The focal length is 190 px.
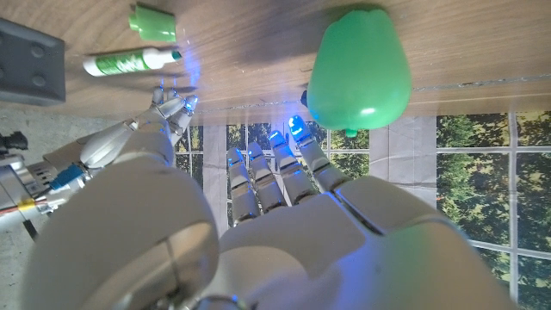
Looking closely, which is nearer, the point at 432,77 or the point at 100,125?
the point at 432,77

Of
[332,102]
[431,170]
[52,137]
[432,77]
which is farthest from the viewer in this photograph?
[52,137]

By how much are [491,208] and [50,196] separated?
2.446 feet

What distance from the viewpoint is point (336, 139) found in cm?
58.9

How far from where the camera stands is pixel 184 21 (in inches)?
5.62

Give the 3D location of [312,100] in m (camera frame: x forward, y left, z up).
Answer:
(0.130, -0.028, 0.037)

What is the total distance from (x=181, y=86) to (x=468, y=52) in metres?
0.346

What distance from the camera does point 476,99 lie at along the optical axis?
31.9 cm

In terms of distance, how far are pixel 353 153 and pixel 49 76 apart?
591 mm

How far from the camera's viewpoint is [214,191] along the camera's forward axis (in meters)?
0.870

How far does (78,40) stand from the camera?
6.84 inches

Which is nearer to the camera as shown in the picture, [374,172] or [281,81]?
[281,81]

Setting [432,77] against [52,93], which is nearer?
[52,93]

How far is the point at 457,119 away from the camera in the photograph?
451mm

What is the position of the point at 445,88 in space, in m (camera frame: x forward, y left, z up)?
(0.273, -0.247, 0.093)

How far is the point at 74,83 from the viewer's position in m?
0.299

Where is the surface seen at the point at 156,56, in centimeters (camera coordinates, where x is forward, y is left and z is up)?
(18.5, 11.0, 9.1)

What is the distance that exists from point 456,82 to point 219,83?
316mm

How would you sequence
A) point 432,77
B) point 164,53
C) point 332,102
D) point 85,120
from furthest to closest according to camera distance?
point 85,120 → point 432,77 → point 164,53 → point 332,102

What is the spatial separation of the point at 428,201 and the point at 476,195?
87mm

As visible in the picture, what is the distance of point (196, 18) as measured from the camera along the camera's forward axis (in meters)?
0.140

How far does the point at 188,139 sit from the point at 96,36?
2.748 feet

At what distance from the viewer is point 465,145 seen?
444 mm
